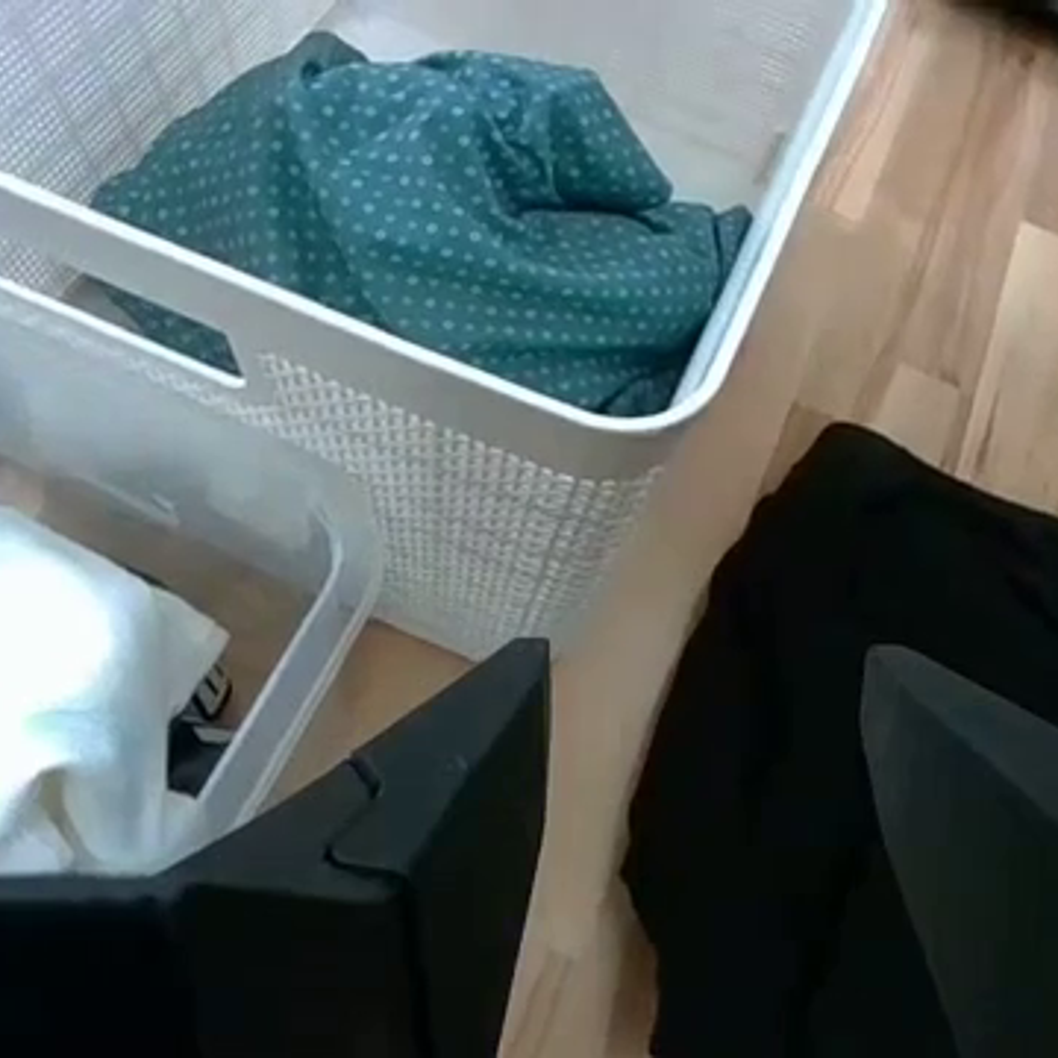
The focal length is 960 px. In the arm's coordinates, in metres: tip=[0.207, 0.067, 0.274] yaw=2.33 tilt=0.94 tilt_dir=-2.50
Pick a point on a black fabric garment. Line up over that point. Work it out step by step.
Black fabric garment: at (886, 556)
Where the gripper would land: (540, 1016)
Offset right in the picture ≈ 0.133 m
Offset up in the picture ≈ 0.170 m
Picture right, in the arm's axes = (cos(yaw), sin(yaw)) = (cos(2.33), sin(2.33)) = (-0.688, 0.725)
Picture up, in the arm's axes = (-sin(yaw), cos(yaw)) = (-0.725, -0.688)
Move = offset right · picture right + offset up · picture up = 0.133 · (-0.688, 0.725) + 0.170 · (-0.725, -0.688) = (-0.215, -0.021) m
New position = tip + move = (0.207, 0.067) + (-0.215, -0.021) = (-0.008, 0.046) m
Distance to move = √((-0.215)² + (-0.021)²) = 0.216 m
Lined up to begin with (within 0.02 m)? 0.216 ≥ 0.02, so no
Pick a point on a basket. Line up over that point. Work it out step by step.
Basket: at (512, 471)
Where the gripper would land: (540, 1016)
Offset right in the picture ≈ -0.024 m
Offset up in the picture ≈ 0.089 m
Picture right, in the arm's axes = (cos(yaw), sin(yaw)) = (cos(2.33), sin(2.33)) = (-0.688, 0.725)
Picture up, in the arm's axes = (-sin(yaw), cos(yaw)) = (-0.725, -0.688)
Move = offset right · picture right + offset up · picture up = -0.024 · (-0.688, 0.725) + 0.089 · (-0.725, -0.688) = (-0.048, -0.079) m
New position = tip + move = (0.207, 0.067) + (-0.048, -0.079) = (0.159, -0.012) m
Distance to move = √((-0.048)² + (-0.079)²) = 0.092 m
Lined up to begin with (within 0.02 m)? 0.092 ≥ 0.02, so no
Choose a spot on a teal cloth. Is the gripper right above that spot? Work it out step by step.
Teal cloth: at (433, 189)
Where the gripper would land: (540, 1016)
Offset right in the picture ≈ -0.060 m
Offset up in the picture ≈ 0.240 m
Picture right, in the arm's axes = (cos(yaw), sin(yaw)) = (cos(2.33), sin(2.33)) = (-0.688, 0.725)
Picture up, in the arm's axes = (-sin(yaw), cos(yaw)) = (-0.725, -0.688)
Move = offset right · picture right + offset up · picture up = -0.060 · (-0.688, 0.725) + 0.240 · (-0.725, -0.688) = (-0.133, -0.209) m
New position = tip + move = (0.207, 0.067) + (-0.133, -0.209) = (0.074, -0.142) m
Distance to move = √((-0.133)² + (-0.209)²) = 0.248 m
Lined up (within 0.02 m)? 0.248 ≥ 0.02, so no
